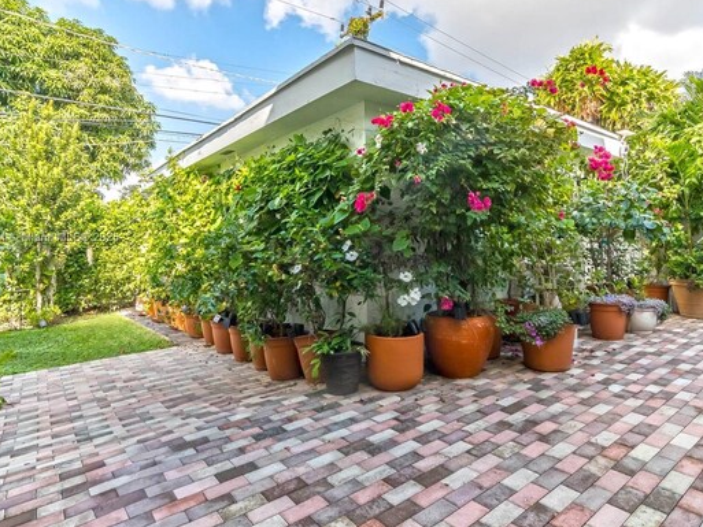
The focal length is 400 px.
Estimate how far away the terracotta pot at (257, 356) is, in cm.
409.4
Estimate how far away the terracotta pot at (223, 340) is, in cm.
494.9
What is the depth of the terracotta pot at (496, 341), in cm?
424.2
